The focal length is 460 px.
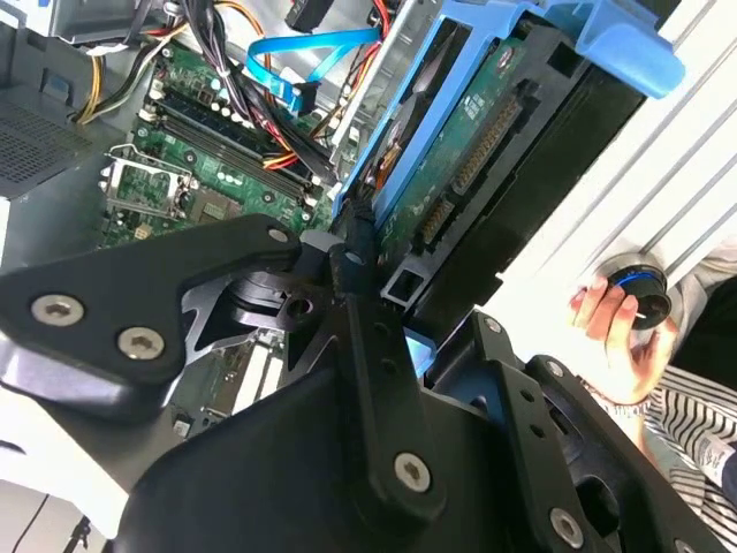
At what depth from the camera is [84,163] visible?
13.66 inches

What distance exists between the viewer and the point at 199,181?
41.4cm

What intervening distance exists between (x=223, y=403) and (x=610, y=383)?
0.394 m

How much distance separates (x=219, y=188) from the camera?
0.418m

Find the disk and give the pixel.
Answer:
(461, 149)

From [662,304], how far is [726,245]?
363 millimetres

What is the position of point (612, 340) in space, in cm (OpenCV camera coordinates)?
(23.4, 6.3, 43.2)

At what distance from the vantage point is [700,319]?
2.361 ft

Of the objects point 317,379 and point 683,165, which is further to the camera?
point 683,165

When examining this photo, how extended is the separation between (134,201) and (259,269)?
1.244 feet

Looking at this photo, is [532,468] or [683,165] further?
[683,165]

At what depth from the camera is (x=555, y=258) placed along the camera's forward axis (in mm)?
467

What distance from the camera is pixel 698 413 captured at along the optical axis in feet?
2.037

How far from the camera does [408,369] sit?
0.083m

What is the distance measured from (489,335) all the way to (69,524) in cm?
158.6

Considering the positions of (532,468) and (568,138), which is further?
(568,138)

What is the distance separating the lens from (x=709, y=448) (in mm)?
603

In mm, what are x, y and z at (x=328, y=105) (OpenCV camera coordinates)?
(-32, -143, 387)
